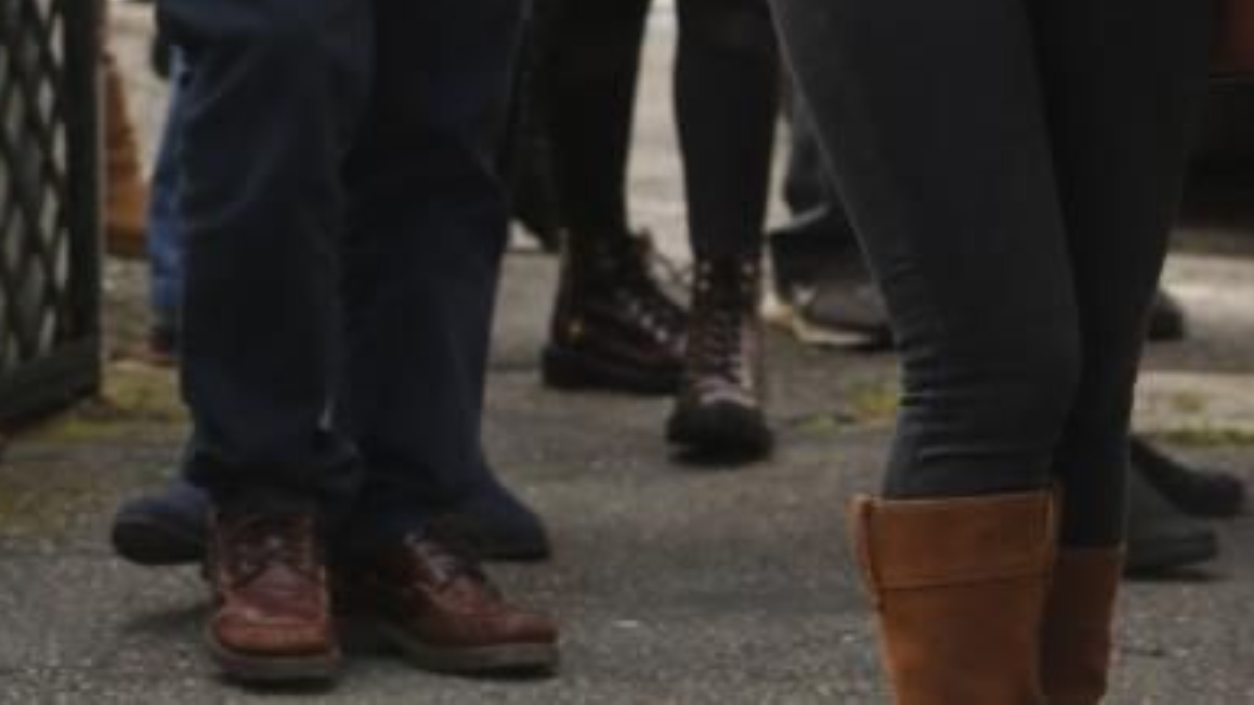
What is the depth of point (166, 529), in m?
9.835
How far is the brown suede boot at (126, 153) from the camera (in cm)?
1319.3
